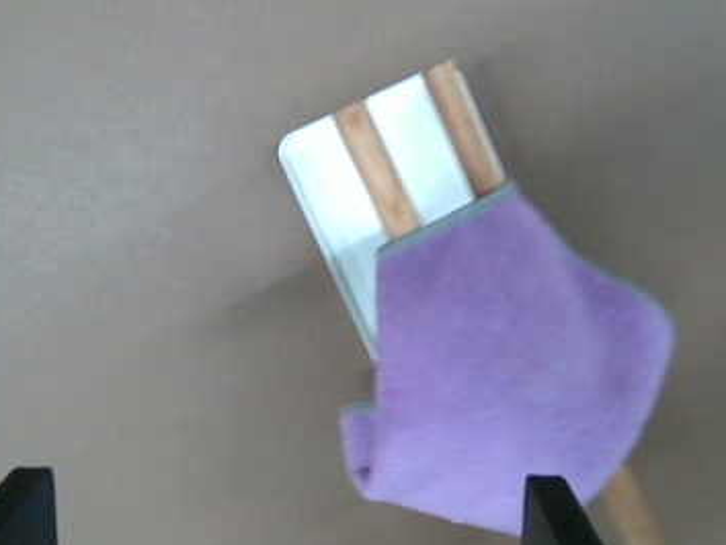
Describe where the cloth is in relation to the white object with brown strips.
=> On top of it, partly covering it
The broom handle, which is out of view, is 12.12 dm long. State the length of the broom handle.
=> 12.12 dm
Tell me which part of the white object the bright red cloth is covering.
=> The cloth is purple, not red
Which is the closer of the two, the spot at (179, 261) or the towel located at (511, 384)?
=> The towel located at (511, 384) is nearer the lens.
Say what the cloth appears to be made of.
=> It seems to be made of a soft, fuzzy fabric, possibly microfiber.
